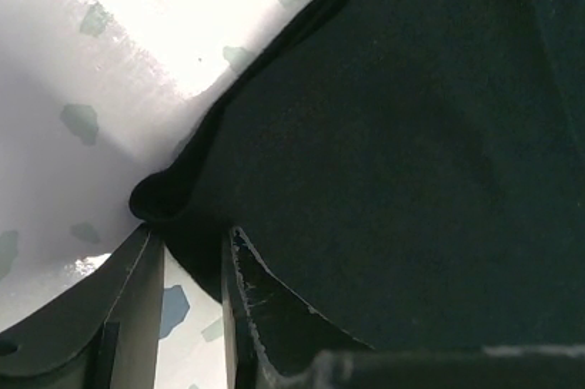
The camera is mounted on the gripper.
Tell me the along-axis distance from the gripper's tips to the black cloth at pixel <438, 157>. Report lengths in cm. ~3.6 cm
